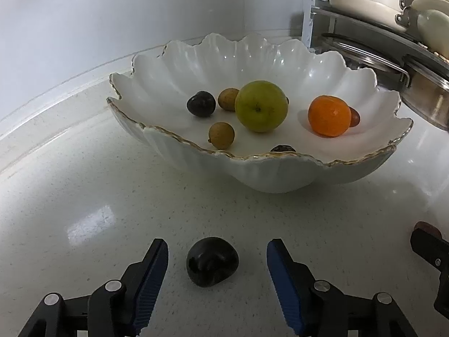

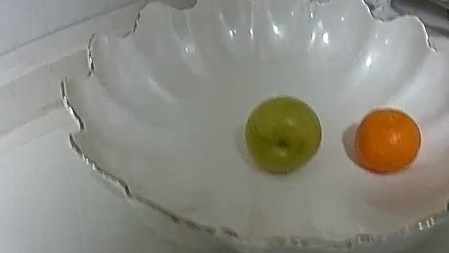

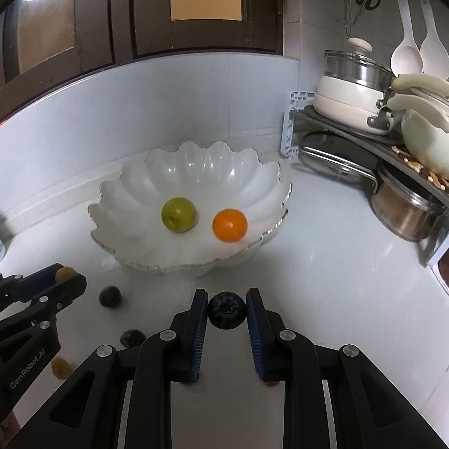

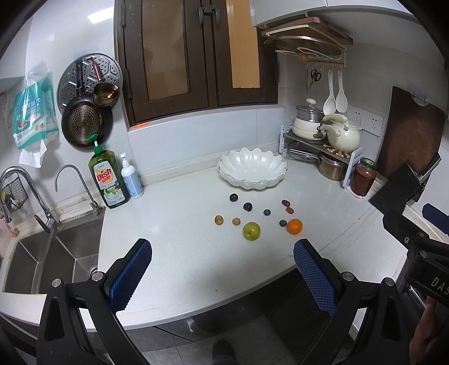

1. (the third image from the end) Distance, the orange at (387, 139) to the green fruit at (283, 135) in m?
0.069 meters.
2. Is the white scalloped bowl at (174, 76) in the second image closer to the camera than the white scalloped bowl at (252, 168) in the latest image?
Yes.
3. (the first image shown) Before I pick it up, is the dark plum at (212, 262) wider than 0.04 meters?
No.
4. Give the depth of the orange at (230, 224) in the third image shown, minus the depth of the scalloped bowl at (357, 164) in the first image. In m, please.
0.162 meters.
